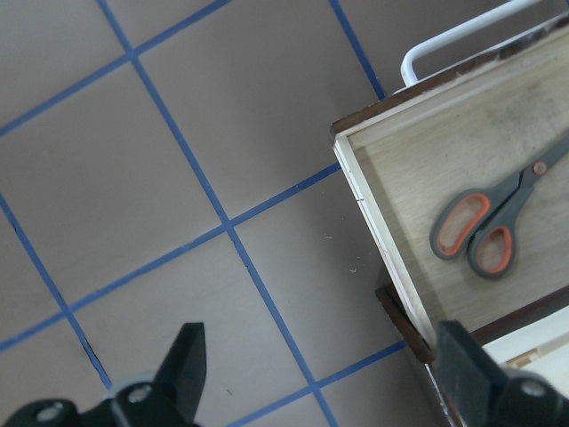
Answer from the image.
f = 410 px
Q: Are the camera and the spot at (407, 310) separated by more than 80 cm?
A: Nope.
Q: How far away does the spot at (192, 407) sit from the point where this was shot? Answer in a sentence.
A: The spot at (192, 407) appears at a camera distance of 13.1 cm.
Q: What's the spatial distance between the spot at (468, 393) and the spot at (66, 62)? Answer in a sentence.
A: Measured in 3D, the distance from the spot at (468, 393) to the spot at (66, 62) is 57.0 cm.
